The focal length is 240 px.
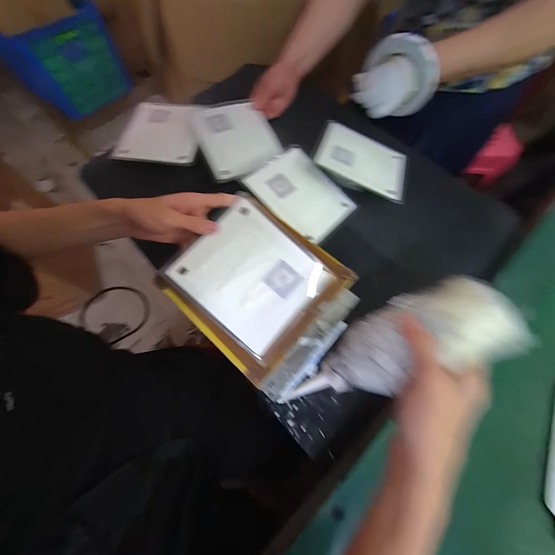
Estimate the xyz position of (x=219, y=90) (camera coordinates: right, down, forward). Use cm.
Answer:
(-15.0, -48.4, 61.8)

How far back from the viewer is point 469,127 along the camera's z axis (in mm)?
540

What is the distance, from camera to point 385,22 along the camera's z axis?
1.631 ft

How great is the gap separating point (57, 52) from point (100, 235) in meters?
1.657

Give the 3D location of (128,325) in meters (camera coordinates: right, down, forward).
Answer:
(-0.666, 0.216, 1.065)

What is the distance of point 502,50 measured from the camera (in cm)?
37.1

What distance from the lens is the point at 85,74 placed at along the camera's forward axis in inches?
50.96

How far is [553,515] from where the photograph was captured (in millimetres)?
263

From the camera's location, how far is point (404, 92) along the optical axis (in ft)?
1.396

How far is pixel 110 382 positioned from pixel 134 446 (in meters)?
0.107

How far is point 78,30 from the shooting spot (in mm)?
1183

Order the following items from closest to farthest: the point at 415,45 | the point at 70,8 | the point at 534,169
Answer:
the point at 415,45, the point at 534,169, the point at 70,8

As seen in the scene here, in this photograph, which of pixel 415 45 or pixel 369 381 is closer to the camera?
pixel 369 381

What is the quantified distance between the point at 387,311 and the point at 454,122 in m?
0.559

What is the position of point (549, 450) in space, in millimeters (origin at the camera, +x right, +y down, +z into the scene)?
(334, 212, 293)

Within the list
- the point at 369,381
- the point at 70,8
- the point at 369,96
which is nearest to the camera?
the point at 369,381

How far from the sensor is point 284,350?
0.299 meters

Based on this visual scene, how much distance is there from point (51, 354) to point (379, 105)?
718 millimetres

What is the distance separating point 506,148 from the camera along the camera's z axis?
79.2 cm

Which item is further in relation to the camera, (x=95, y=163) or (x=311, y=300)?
(x=95, y=163)

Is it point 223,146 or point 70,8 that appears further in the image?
point 70,8

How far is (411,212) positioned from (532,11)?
11.69 inches

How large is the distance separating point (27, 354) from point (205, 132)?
47.7 centimetres
